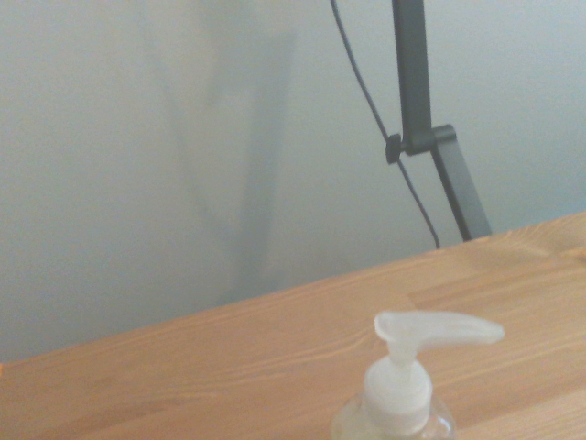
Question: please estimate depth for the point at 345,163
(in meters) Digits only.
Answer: 0.82

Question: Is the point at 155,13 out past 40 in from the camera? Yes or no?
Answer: No

